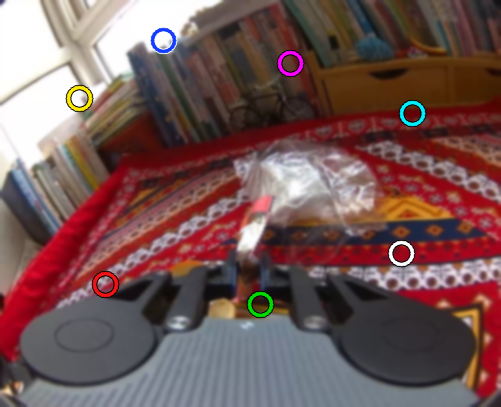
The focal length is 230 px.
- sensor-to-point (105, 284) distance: 287 millimetres
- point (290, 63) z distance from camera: 364 millimetres
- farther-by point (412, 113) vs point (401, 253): 128 millimetres
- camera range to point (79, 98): 681 millimetres
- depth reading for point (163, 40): 398 millimetres
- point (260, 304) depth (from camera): 179 millimetres
